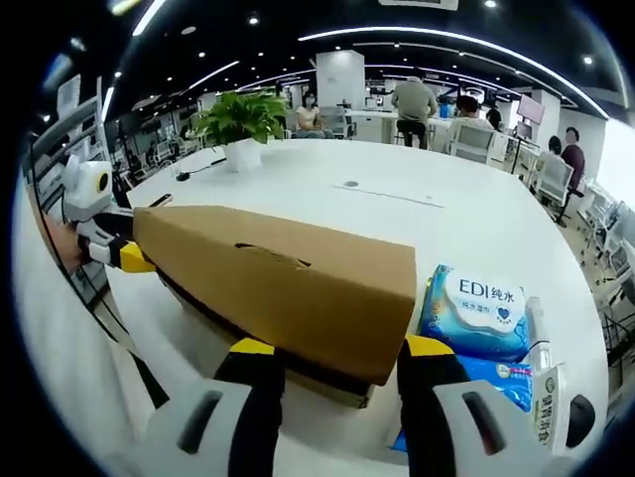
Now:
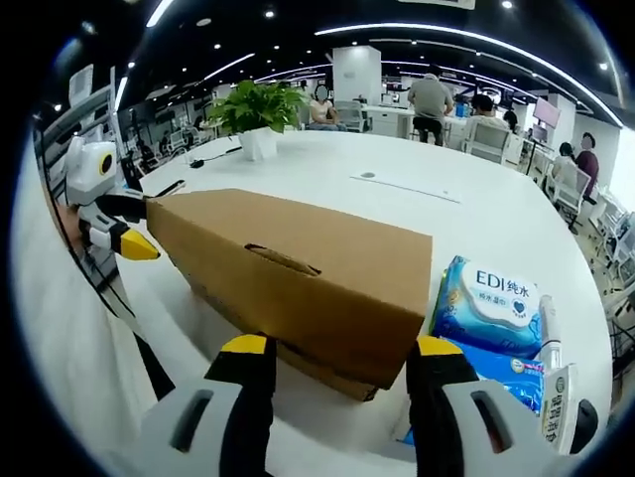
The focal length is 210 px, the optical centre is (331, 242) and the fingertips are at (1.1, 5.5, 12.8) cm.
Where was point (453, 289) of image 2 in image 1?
[437, 299]
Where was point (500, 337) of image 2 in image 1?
[485, 344]
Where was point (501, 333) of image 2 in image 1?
[486, 340]
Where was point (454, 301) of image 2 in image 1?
[438, 311]
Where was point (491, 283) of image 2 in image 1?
[475, 291]
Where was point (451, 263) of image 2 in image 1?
[435, 272]
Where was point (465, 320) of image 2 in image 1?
[449, 329]
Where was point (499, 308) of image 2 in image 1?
[483, 316]
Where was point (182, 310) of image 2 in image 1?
[174, 326]
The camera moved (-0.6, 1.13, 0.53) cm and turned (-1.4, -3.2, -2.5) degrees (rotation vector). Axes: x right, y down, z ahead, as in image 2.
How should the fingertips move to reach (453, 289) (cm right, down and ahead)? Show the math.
In image 1: (437, 299)
Lens distortion: significant, but it mostly cancels in the depth
With the camera's turn undone = (437, 299) rotated by (1.4, 3.2, 2.5) degrees = (449, 300)
Disparity in y = 300 − 289 = 11 px
Pixels from centre = 300 − 242 = 58 px
Depth = (focal length × move down − pixels from centre × move ahead) / disparity = (210 × 1.13 − 58 × 0.53) / 11 = (237.3 − 30.74) / 11 = 206.56 / 11 = 18.8 cm
Right of the camera ≈ 12.8 cm
Down from the camera ≈ 4.9 cm
From the fingertips = (right, down, depth) − fingertips = (12.8, 4.9, 18.8) − (1.1, 5.5, 12.8) = (11.7, -0.6, 6.0) cm
Between the fingers? no
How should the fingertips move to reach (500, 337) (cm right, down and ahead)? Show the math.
In image 1: (485, 344)
Lens distortion: too large to triangulate
Depth ≈ 13.5 cm
Right of the camera ≈ 16.1 cm
Down from the camera ≈ 9.1 cm
From the fingertips = (right, down, depth) − fingertips = (16.1, 9.1, 13.5) − (1.1, 5.5, 12.8) = (15.0, 3.6, 0.7) cm
Between the fingers? no
